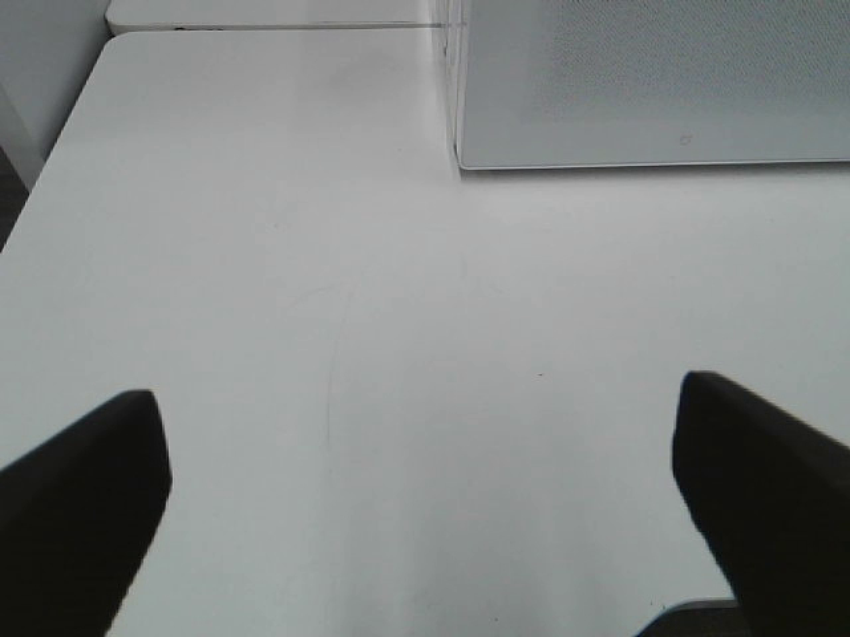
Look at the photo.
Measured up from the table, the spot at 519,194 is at 0 inches.
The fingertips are 10 inches off the table.
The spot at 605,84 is 3 inches above the table.
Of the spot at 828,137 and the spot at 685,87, the spot at 685,87 is higher.
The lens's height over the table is 14 inches.
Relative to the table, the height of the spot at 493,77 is 4 inches.
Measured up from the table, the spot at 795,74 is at 4 inches.
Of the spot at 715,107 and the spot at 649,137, the spot at 715,107 is higher.
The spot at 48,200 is 0 inches above the table.
